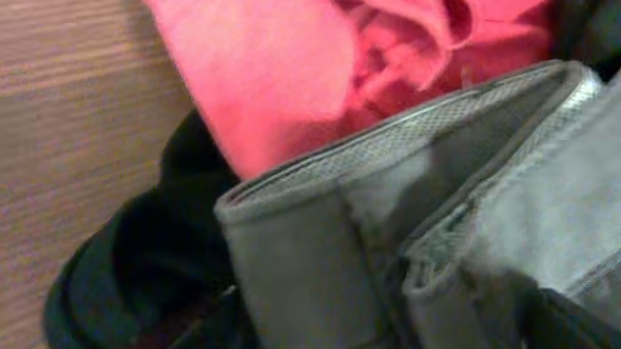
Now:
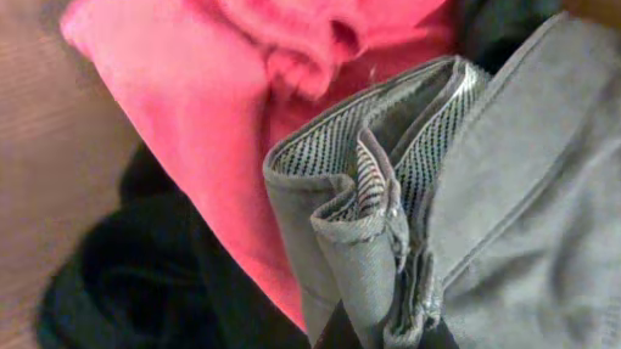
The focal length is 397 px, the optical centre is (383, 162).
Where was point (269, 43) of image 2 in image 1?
[367, 11]
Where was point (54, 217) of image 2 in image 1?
[83, 182]
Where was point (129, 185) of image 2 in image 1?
[174, 160]
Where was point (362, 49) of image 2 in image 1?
[468, 37]
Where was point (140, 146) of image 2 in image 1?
[192, 114]
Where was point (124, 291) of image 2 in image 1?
[158, 282]
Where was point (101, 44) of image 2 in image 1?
out of view
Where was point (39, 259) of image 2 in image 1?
[61, 230]
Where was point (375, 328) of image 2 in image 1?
on the gripper
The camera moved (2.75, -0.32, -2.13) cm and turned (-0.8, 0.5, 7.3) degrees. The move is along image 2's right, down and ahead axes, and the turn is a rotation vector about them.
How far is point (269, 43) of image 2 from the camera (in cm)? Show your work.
Same point in image 1: (367, 11)
Lens distortion: small
Corrected for the turn = (367, 11) rotated by (0.8, -0.5, -7.3) degrees = (344, 8)
Disparity in x = 344 - 269 = 75 px
Pixels from centre = 344 - 383 = -39 px
Depth = (focal length * move right - pixels from centre * move ahead) / disparity = (397 * 2.75 - (-39) * (-2.13)) / 75 = (1091.75 - 83.07) / 75 = 1008.68 / 75 = 13.4 cm
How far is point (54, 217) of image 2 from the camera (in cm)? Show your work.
Same point in image 1: (83, 182)
Lens distortion: small
Corrected for the turn = (83, 182) rotated by (0.8, -0.5, -7.3) degrees = (83, 215)
Disparity in x = 83 - 54 = 29 px
Pixels from centre = 83 - 383 = -300 px
Depth = (focal length * move right - pixels from centre * move ahead) / disparity = (397 * 2.75 - (-300) * (-2.13)) / 29 = (1091.75 - 639) / 29 = 452.75 / 29 = 15.6 cm
